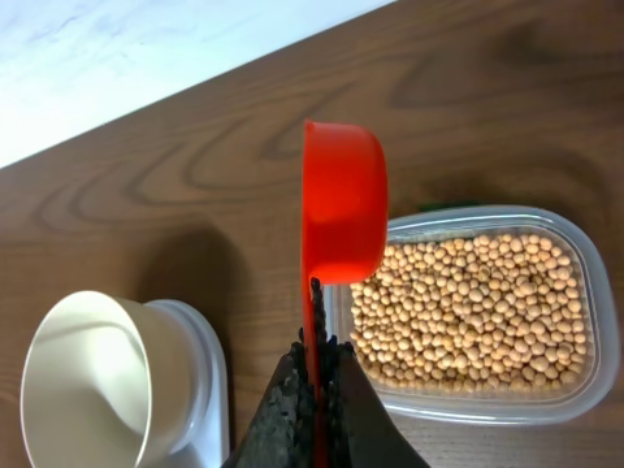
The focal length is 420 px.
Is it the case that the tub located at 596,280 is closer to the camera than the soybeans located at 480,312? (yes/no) Yes
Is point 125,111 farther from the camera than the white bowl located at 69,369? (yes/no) Yes
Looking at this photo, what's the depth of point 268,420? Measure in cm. 6.6 cm
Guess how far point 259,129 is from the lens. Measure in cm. 42.3 cm
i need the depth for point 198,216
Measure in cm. 44.4 cm
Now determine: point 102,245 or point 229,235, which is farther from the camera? Point 102,245
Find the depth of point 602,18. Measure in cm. 29.5 cm
